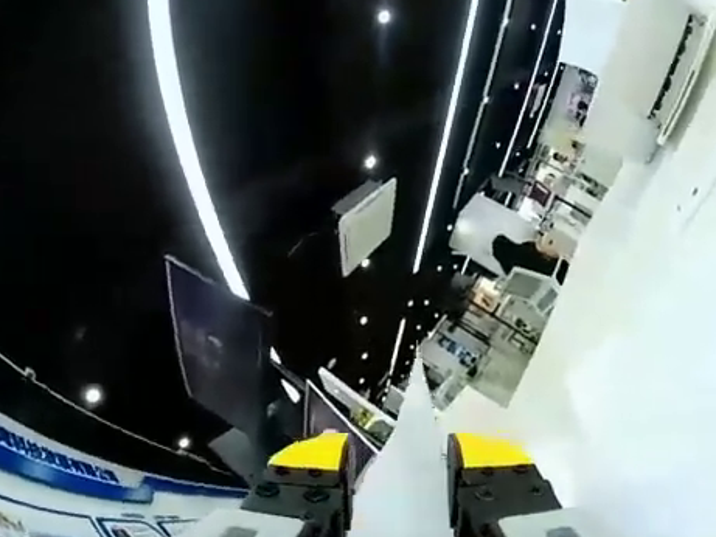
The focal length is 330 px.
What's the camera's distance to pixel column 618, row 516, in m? 0.097
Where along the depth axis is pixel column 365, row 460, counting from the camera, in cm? 65.0
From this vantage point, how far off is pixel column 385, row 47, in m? 2.673
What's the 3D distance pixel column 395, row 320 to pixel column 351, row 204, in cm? 286.3
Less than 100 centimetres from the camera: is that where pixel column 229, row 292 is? yes
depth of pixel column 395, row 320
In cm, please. 561.4
